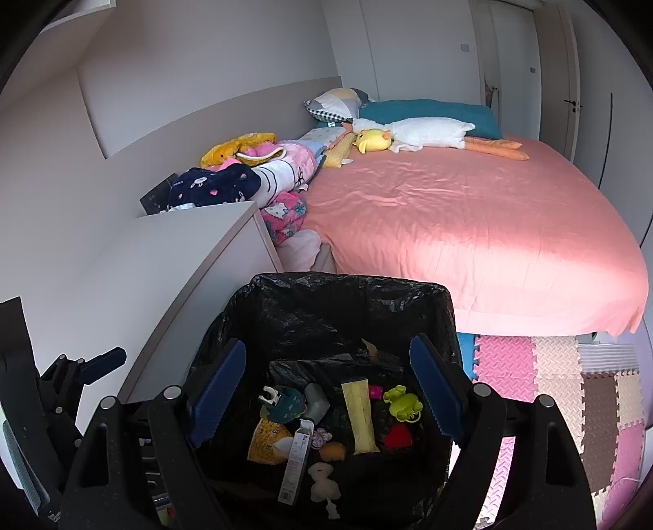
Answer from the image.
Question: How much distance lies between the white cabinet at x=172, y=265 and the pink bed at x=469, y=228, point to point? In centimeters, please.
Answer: 79.1

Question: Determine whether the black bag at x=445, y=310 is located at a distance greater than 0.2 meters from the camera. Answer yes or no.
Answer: yes

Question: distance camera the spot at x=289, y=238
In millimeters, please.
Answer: 771

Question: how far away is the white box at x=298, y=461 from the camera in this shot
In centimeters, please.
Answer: 32.9

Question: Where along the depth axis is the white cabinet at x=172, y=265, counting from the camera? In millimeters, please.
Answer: 334

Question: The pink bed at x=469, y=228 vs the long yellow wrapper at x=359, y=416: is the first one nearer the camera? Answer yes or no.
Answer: no

